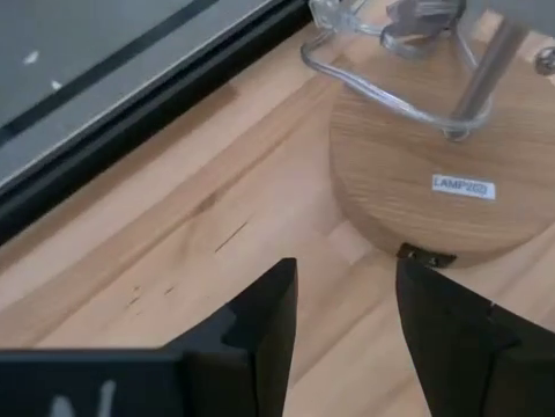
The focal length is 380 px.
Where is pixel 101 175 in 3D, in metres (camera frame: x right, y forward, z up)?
(-0.120, 0.270, 0.023)

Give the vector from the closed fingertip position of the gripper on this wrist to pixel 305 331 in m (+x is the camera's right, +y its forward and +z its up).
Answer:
(-0.005, 0.105, -0.050)

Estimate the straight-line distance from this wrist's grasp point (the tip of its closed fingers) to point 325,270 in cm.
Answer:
11.7

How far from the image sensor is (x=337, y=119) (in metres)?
0.221

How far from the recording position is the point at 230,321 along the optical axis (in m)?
0.068

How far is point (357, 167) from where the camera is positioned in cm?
20.8

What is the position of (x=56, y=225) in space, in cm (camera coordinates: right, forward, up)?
(-14.4, 26.0, -1.1)

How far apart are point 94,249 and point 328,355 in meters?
0.161

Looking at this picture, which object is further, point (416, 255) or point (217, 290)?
point (217, 290)

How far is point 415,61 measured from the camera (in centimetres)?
21.8

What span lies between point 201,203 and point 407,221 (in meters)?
0.132

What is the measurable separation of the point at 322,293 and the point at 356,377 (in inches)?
1.93

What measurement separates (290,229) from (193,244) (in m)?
0.062

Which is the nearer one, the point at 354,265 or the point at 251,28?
the point at 354,265

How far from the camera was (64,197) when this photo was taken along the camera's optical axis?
0.873 ft

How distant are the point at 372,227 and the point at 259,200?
7.8 cm

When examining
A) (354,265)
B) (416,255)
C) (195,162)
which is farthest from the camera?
(195,162)

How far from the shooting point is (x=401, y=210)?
0.194 metres

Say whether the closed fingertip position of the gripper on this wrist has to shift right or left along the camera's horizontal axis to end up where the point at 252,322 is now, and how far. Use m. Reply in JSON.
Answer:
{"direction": "left", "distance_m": 0.026}

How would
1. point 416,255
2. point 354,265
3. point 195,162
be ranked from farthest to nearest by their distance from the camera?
point 195,162
point 354,265
point 416,255

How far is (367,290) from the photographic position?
0.216m

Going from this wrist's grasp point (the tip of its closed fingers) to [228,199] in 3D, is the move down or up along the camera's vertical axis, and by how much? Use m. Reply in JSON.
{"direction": "up", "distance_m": 0.026}

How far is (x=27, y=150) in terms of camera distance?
0.916ft

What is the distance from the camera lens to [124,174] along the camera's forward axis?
26.8 cm

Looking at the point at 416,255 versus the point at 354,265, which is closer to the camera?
the point at 416,255

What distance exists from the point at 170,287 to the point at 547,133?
0.237m

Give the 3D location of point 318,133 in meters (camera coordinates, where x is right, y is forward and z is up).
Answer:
(0.029, 0.257, 0.051)
